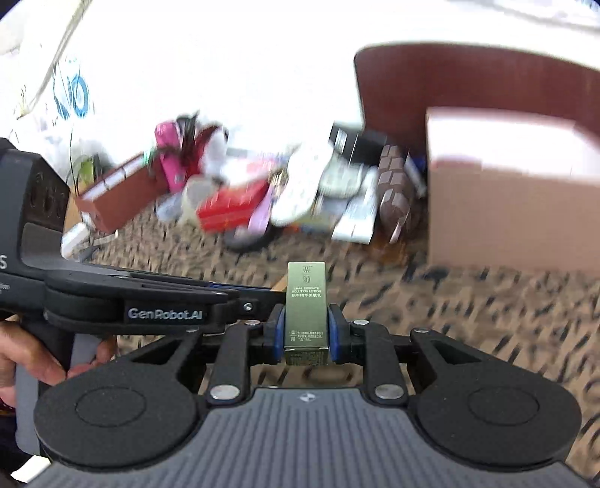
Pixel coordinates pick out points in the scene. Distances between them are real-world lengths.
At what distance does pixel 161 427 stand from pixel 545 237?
31.4cm

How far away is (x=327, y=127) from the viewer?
52.8 centimetres

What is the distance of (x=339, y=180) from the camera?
361 mm

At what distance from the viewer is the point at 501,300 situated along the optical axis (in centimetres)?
22.1

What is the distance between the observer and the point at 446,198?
0.229 metres

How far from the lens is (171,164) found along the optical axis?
65.3 centimetres

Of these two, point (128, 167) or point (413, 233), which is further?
point (128, 167)

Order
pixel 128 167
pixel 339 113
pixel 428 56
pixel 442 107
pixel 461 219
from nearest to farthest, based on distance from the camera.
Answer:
pixel 461 219 < pixel 428 56 < pixel 442 107 < pixel 339 113 < pixel 128 167

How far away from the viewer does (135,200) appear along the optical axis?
610 millimetres

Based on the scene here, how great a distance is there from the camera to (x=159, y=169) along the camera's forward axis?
656 mm

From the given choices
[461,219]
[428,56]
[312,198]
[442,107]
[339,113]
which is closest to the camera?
[461,219]

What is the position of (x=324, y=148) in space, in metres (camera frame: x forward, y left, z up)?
(0.429, -0.026, 0.156)

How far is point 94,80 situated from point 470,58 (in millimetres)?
1145

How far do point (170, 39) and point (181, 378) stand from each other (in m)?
0.782

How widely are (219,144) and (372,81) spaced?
38.9cm

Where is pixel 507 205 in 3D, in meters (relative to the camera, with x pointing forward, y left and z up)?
(0.205, -0.181, 0.037)

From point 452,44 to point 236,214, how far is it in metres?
0.451

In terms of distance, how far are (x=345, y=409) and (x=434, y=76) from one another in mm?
495

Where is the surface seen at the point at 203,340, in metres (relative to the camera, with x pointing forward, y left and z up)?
(0.088, 0.036, -0.032)

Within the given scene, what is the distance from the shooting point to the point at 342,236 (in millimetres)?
328

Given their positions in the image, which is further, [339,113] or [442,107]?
[339,113]

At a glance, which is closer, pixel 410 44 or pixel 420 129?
pixel 410 44

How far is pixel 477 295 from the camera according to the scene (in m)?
0.236
